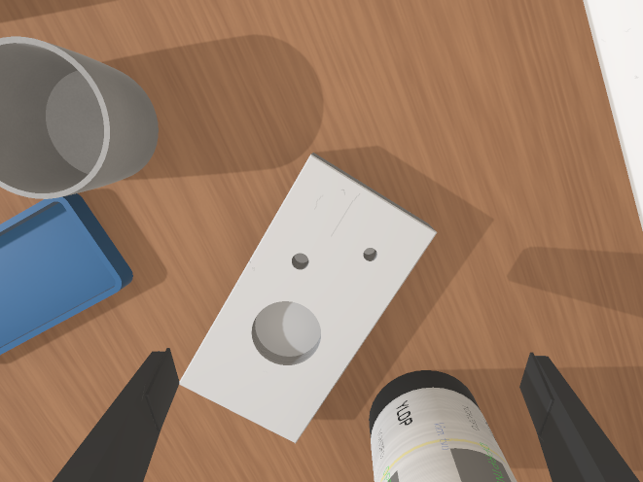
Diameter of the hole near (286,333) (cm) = 2.7
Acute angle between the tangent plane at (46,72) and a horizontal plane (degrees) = 87
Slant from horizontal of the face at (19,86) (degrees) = 87
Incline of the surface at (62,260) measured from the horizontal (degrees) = 0
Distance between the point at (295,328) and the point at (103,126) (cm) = 10.6
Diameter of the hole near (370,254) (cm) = 0.5
